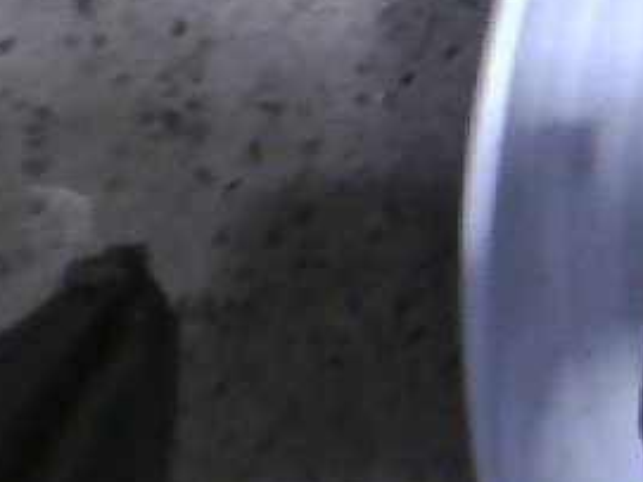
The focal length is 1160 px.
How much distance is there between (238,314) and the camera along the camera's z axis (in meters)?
0.144

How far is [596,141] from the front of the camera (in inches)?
5.36

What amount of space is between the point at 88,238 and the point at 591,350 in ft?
0.198

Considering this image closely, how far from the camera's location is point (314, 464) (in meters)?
0.150

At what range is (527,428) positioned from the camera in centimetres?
13.0

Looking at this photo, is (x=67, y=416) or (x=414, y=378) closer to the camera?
(x=67, y=416)

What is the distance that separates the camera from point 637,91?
0.137 meters

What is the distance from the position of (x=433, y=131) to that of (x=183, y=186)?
0.102ft

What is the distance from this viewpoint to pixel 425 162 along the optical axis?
5.71 inches

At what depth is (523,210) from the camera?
129 millimetres

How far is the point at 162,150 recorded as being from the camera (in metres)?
0.138

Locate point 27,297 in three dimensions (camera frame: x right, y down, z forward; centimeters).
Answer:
(-3.3, 0.6, 13.8)

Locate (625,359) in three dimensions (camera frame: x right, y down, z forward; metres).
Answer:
(0.037, 0.015, 0.143)

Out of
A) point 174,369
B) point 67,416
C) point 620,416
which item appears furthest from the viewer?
point 620,416

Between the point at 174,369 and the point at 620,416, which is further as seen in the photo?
the point at 620,416

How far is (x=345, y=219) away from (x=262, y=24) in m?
0.026

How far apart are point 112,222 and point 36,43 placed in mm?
22

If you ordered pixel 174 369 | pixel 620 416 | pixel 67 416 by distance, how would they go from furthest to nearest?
pixel 620 416
pixel 174 369
pixel 67 416

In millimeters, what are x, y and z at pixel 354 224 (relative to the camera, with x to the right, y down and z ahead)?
(4, -2, 145)

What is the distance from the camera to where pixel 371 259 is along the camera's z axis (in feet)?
0.479

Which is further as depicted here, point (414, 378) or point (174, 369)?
point (414, 378)

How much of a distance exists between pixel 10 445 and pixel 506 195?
57 mm
